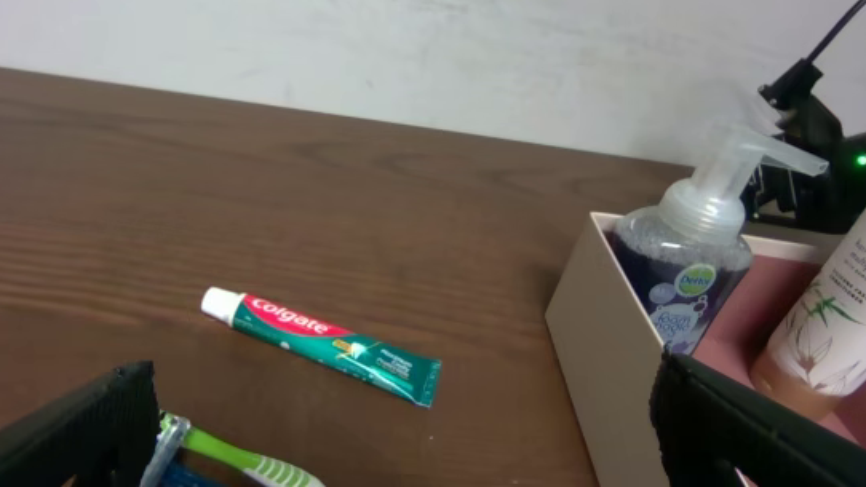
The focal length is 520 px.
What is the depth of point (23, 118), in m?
0.477
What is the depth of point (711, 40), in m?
0.579
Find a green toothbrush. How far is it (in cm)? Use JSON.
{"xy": [234, 457], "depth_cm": 24.0}
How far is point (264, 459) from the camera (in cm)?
24.0
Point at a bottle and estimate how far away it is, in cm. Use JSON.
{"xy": [681, 249], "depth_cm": 28.4}
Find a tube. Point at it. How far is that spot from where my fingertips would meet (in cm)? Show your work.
Where the fingertips would meet: at (390, 384), depth ≈ 9.5 cm
Tube: at (400, 372), depth ≈ 29.6 cm
Forward = object depth - fingertip depth = 29.6 - 9.5 = 20.1 cm
Right of the fingertips ≈ 0.3 cm
Down from the fingertips ≈ 6.5 cm
Straight-line distance = √(forward² + right² + down²) = √(20.1² + 0.3² + 6.5²) = 21.1 cm
